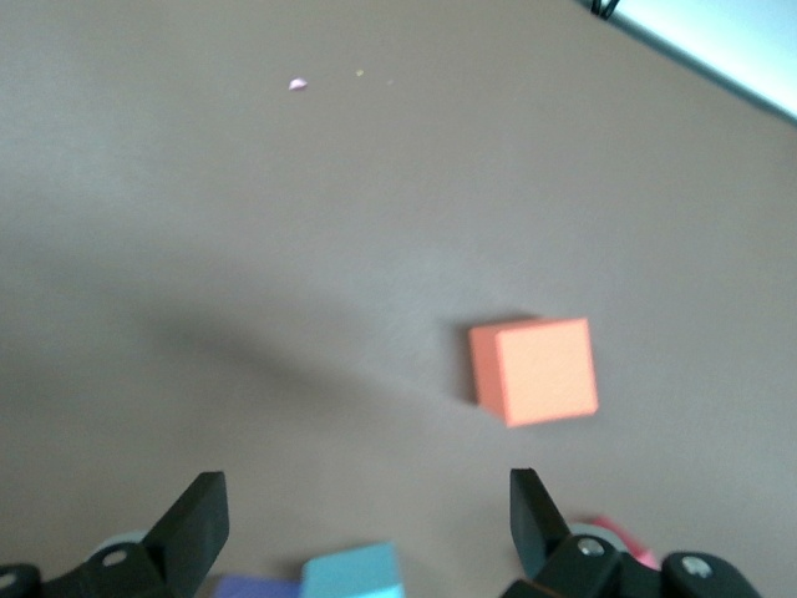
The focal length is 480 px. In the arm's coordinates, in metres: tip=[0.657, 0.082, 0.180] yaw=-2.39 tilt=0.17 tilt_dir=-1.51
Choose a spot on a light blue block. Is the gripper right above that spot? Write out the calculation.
Light blue block: at (353, 572)
Where the gripper would land: (355, 388)
Offset right in the picture ≈ -0.004 m
Offset up in the picture ≈ -0.117 m
Picture right, in the arm's axes = (cos(yaw), sin(yaw)) = (cos(-2.39), sin(-2.39)) = (-0.731, -0.683)
Picture up, in the arm's axes = (-sin(yaw), cos(yaw)) = (0.683, -0.731)
Move = offset right · picture right + offset up · picture up = -0.004 · (-0.731, -0.683) + (-0.117) · (0.683, -0.731) = (-0.077, 0.088) m
Target = tip + move = (0.657, 0.082) + (-0.077, 0.088) = (0.580, 0.170) m
Distance to move = √((-0.077)² + 0.088²) = 0.117 m
Lined up (within 0.02 m)? 0.117 ≥ 0.02, so no
